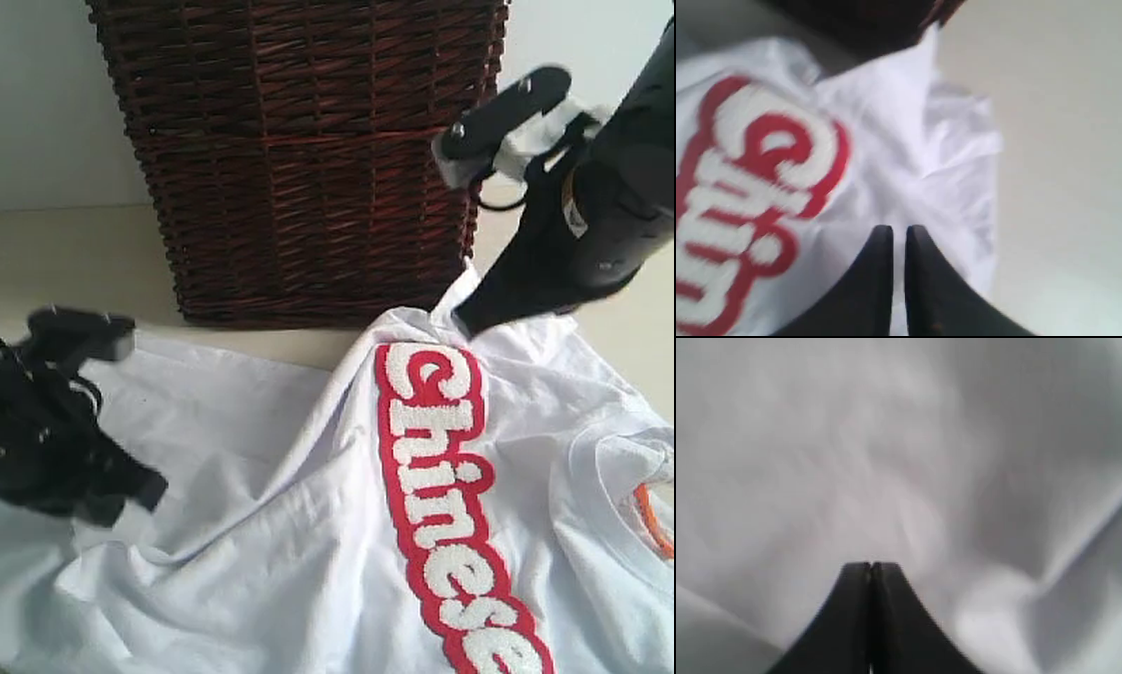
How far off is point [705, 434] from whoever took this picture?
The depth is 5.7 inches.

what depth is point [846, 632] at
Estimated at 3.4 inches.

Find the real distance, not the image one, between point [698, 392] and point [705, 434].
Best guess: 0.5 inches.

Compared with point [784, 343], is point [827, 628] farther from the camera?
No

Distance from camera to point [909, 597]: does it exceed 3 inches?
Yes

